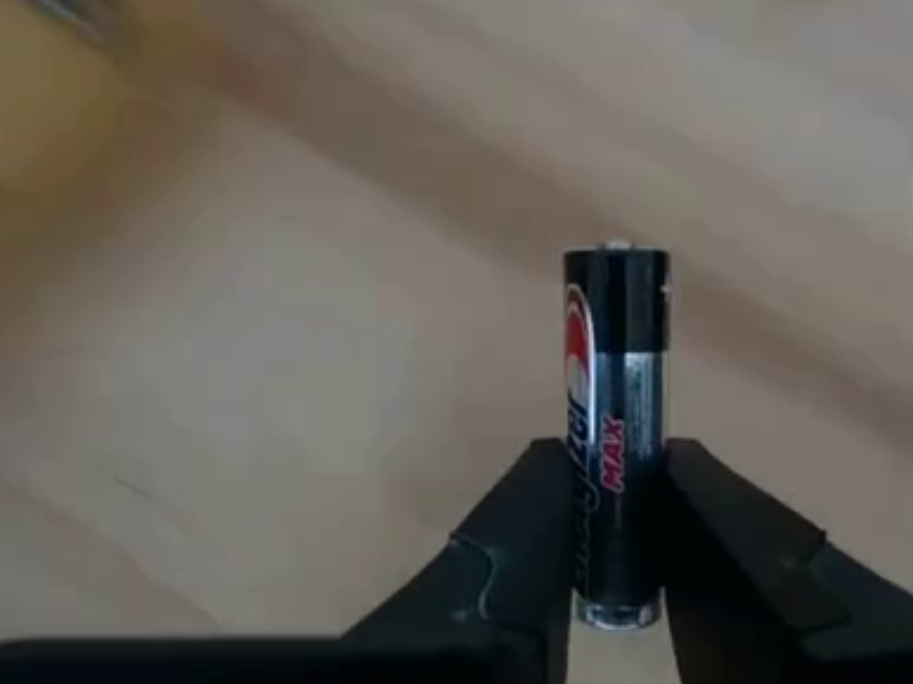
Query: camera to the battery at x=616, y=282 distance pls
Use cm. Round it. Answer in a sentence.
Result: The camera is 9cm from the battery at x=616, y=282.
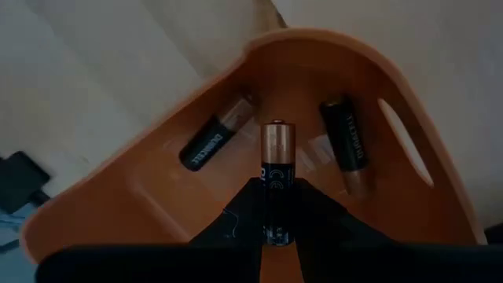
Query: camera to the orange tray at x=144, y=201 distance pls
Use cm. Round it. Answer in a sentence.
Result: The camera is 15cm from the orange tray at x=144, y=201.
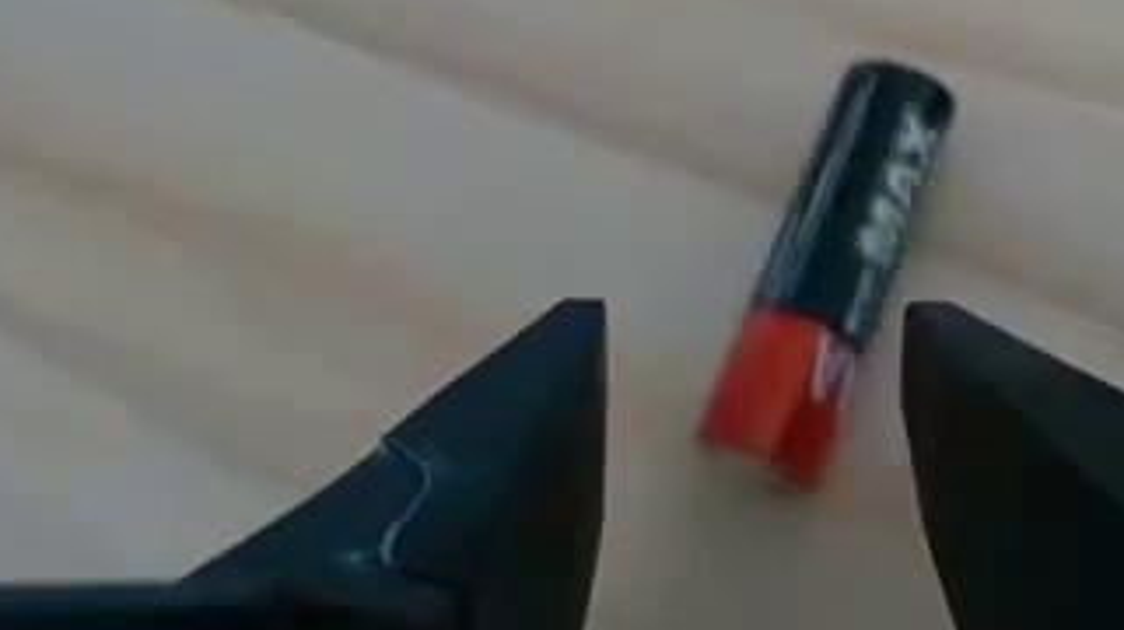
Query: camera to the battery at x=845, y=232 distance pls
Use cm. Round it. Answer in a sentence.
Result: The camera is 13cm from the battery at x=845, y=232.
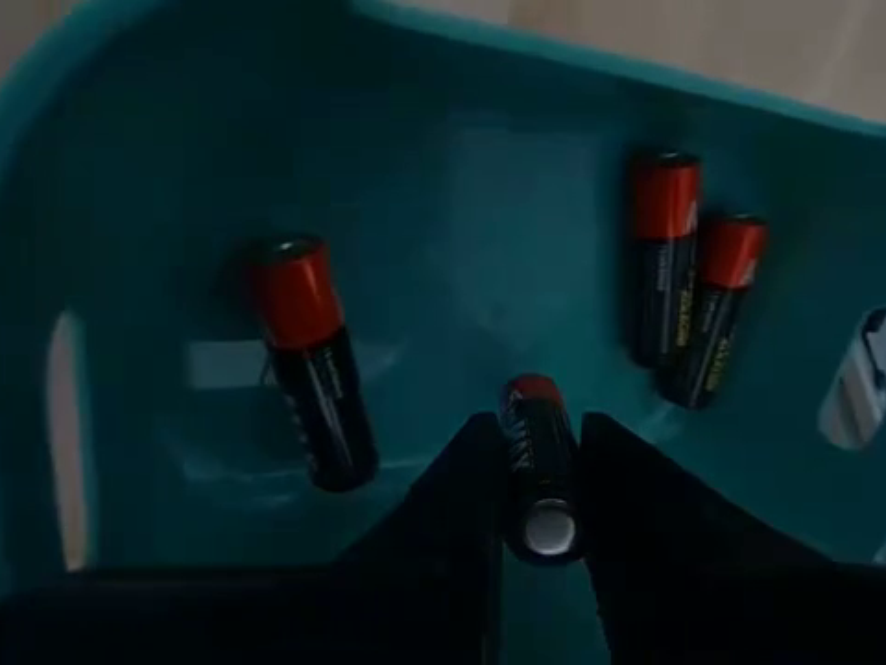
Query: camera to the black-and-copper cylindrical battery at x=296, y=296 distance pls
Use cm. Round it. Answer in a sentence.
Result: The camera is 10cm from the black-and-copper cylindrical battery at x=296, y=296.
